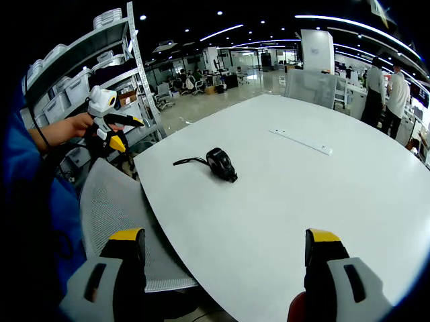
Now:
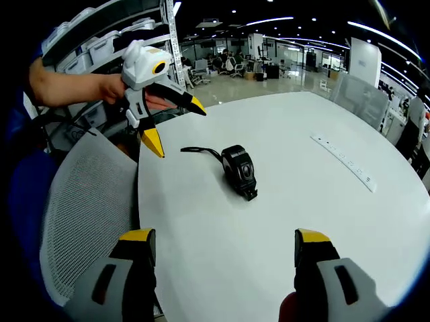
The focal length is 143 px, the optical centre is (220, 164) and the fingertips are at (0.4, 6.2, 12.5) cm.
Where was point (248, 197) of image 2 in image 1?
[232, 180]
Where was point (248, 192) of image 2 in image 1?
[231, 176]
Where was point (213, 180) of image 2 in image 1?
[204, 177]
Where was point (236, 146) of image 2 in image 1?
[215, 148]
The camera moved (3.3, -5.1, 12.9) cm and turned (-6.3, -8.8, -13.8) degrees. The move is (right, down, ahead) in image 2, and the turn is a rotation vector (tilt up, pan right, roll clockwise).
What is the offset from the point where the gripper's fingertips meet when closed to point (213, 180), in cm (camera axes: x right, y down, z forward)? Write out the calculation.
Match in image 1: (204, 177)
Lens distortion: small
Without the rotation = (204, 177) rotated by (6.3, 8.8, 13.8) degrees = (225, 160)
Disparity in y = 160 − 180 = -20 px
Pixels from centre = 160 − 164 = -4 px
Depth = (focal length × move down − pixels from centre × move ahead) / disparity = (143 × (-5.1) − (-4) × 12.9) / (-20) = (-729.3 − (-51.6)) / (-20) = -677.7 / (-20) = 33.9 cm
Right of the camera = (x − centre x) × depth / focal length = (213 − 220) × 33.9 / 143 = -1.7 cm
Down from the camera = (y − centre y) × depth / focal length = (180 − 164) × 33.9 / 143 = 3.8 cm
Offset = (right, down, depth) − fingertips = (-1.7, 3.8, 33.9) − (0.4, 6.2, 12.5) = (-2.1, -2.4, 21.4) cm
Would closing now pinch that exact spot? no
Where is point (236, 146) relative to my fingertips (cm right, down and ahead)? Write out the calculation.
Match in image 1: (215, 148)
Lens distortion: small
Without the rotation = (215, 148) rotated by (6.3, 8.8, 13.8) degrees = (243, 134)
Disparity in y = 134 − 146 = -12 px
Pixels from centre = 134 − 164 = -30 px
Depth = (focal length × move down − pixels from centre × move ahead) / disparity = (143 × (-5.1) − (-30) × 12.9) / (-12) = (-729.3 − (-387)) / (-12) = -342.3 / (-12) = 28.5 cm
Right of the camera = (x − centre x) × depth / focal length = (236 − 220) × 28.5 / 143 = 3.2 cm
Down from the camera = (y − centre y) × depth / focal length = (146 − 164) × 28.5 / 143 = -3.6 cm
Offset = (right, down, depth) − fingertips = (3.2, -3.6, 28.5) − (0.4, 6.2, 12.5) = (2.8, -9.8, 16.0) cm
Would closing now pinch that exact spot? no
